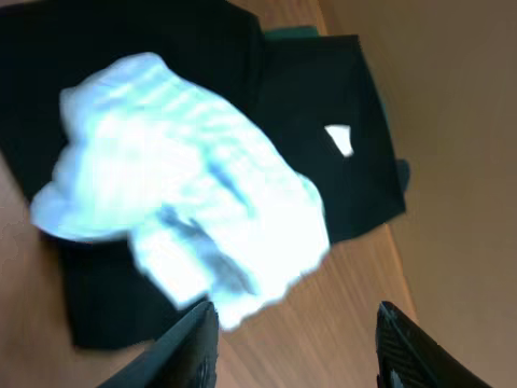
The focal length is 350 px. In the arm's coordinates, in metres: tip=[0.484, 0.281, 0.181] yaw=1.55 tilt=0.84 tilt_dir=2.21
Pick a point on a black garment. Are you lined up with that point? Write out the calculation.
Black garment: pixel (35, 46)
Where the gripper would land if lowered straight down: (154, 262)
Gap right in the image ≈ -0.047 m
Gap up in the image ≈ 0.119 m
Image right, in the arm's axes = (cos(yaw), sin(yaw)) = (cos(1.55), sin(1.55)) = (0.021, 1.000)
Image up, in the arm's axes = (-sin(yaw), cos(yaw)) = (-1.000, 0.021)
Move = gap right × image right + gap up × image up = -0.047 × (0.021, 1.000) + 0.119 × (-1.000, 0.021) = (-0.120, -0.045) m
Goal = tip + move = (0.484, 0.281) + (-0.120, -0.045) = (0.364, 0.236) m
Distance to move = √((-0.120)² + (-0.045)²) = 0.128 m
Lined up (within 0.02 m)? 0.128 ≥ 0.02, so no
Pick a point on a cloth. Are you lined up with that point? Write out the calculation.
Cloth: pixel (176, 179)
Where the gripper would land if lowered straight down: (154, 262)
Gap right in the image ≈ 0.003 m
Gap up in the image ≈ 0.042 m
Image right, in the arm's axes = (cos(yaw), sin(yaw)) = (cos(1.55), sin(1.55)) = (0.021, 1.000)
Image up, in the arm's axes = (-sin(yaw), cos(yaw)) = (-1.000, 0.021)
Move = gap right × image right + gap up × image up = 0.003 × (0.021, 1.000) + 0.042 × (-1.000, 0.021) = (-0.042, 0.004) m
Goal = tip + move = (0.484, 0.281) + (-0.042, 0.004) = (0.442, 0.285) m
Distance to move = √((-0.042)² + 0.004²) = 0.042 m
Lined up (within 0.02 m)? 0.042 ≥ 0.02, so no
